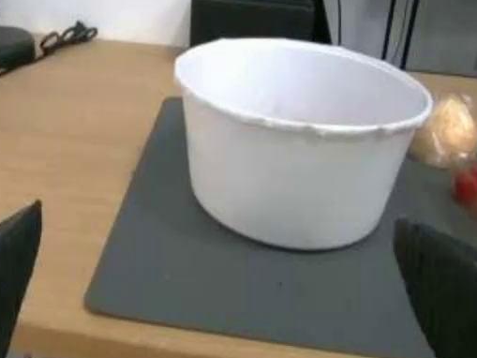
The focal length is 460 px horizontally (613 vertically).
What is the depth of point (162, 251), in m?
0.38
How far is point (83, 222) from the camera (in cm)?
41.3
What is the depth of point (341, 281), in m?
0.36
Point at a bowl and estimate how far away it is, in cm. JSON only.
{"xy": [304, 140], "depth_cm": 32.9}
